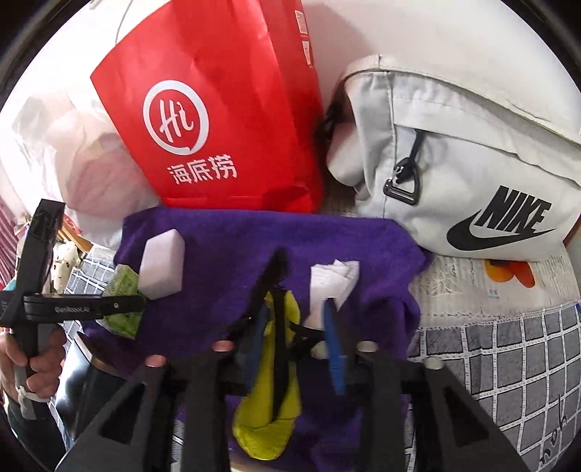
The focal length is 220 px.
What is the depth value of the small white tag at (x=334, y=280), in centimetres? That's 18.8 cm.
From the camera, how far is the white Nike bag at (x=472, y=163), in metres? It's roughly 0.123 m from the lens.
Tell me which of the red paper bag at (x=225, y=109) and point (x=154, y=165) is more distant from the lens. Point (x=154, y=165), it's more distant.
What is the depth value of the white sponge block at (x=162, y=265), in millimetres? Around 216 mm.
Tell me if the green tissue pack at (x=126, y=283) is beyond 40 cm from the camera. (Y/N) N
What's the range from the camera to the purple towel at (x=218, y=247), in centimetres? Looks like 25.2 cm.
